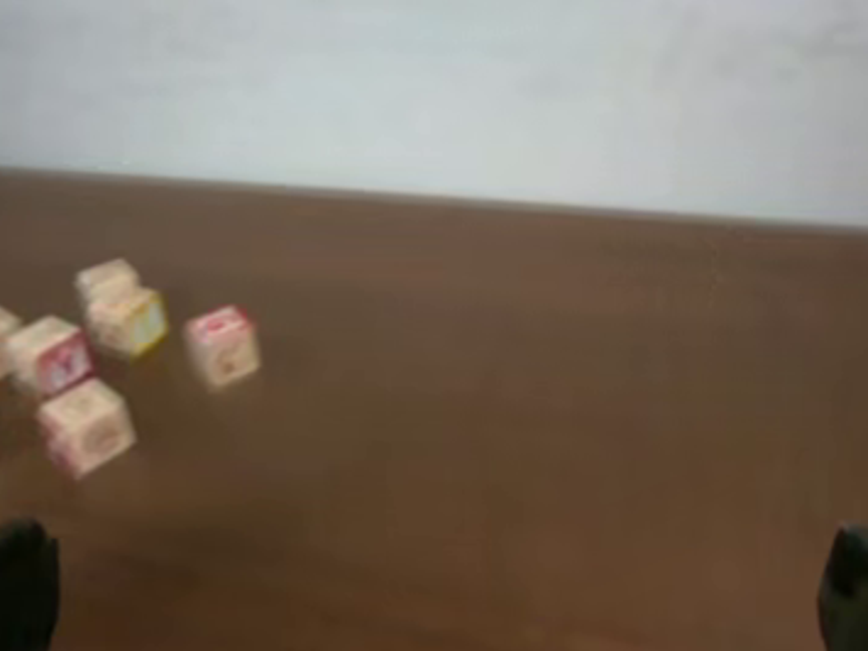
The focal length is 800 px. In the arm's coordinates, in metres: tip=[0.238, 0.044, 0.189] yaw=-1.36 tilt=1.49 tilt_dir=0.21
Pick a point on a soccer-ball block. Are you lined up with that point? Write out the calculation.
Soccer-ball block: at (86, 424)
Spot straight below the gripper: below the image
Gap right in the image ≈ -0.177 m
Gap up in the image ≈ 0.232 m
Image right, in the arm's axes = (cos(yaw), sin(yaw)) = (cos(-1.36), sin(-1.36)) = (0.209, -0.978)
Image up, in the arm's axes = (-sin(yaw), cos(yaw)) = (0.978, 0.209)
Move = gap right * image right + gap up * image up = -0.177 * (0.209, -0.978) + 0.232 * (0.978, 0.209) = (0.190, 0.222) m
Target = tip + move = (0.238, 0.044) + (0.190, 0.222) = (0.428, 0.266) m
Length of the move = sqrt(0.190^2 + 0.222^2) = 0.292 m
Lined up (within 0.02 m)? 0.292 >= 0.02, so no
